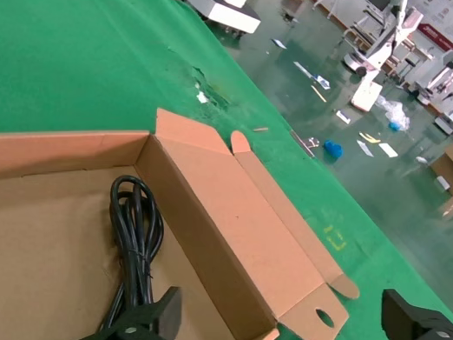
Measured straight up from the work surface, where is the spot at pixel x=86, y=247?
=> It's 0.0 inches up.
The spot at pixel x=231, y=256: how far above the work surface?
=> Its height is 1.9 inches.
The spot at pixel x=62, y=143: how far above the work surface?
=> Its height is 1.7 inches.
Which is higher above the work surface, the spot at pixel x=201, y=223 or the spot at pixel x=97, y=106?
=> It's the spot at pixel x=201, y=223.
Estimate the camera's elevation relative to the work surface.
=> It's 11.4 inches up.
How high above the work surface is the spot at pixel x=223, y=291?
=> Its height is 0.7 inches.
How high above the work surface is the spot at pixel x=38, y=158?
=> Its height is 1.0 inches.
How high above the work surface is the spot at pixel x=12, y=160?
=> It's 1.0 inches up.
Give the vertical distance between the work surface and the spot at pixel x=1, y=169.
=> Its height is 0.6 inches.
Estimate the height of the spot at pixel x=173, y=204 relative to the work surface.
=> Its height is 0.8 inches.
